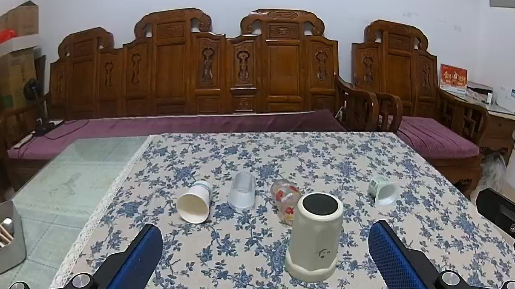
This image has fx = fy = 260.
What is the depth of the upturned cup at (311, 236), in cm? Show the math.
Actual size: about 7.5 cm
Edges: (290, 233), (339, 241)
Size in pixels = sqrt((339 - 290)^2 + (241 - 233)^2) = 50 px
Depth = focal length * actual size / size in pixels = 260 * 7.5 / 50 = 39.0 cm
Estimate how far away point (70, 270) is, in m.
0.354
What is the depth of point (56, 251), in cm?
39.1
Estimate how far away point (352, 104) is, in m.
1.305
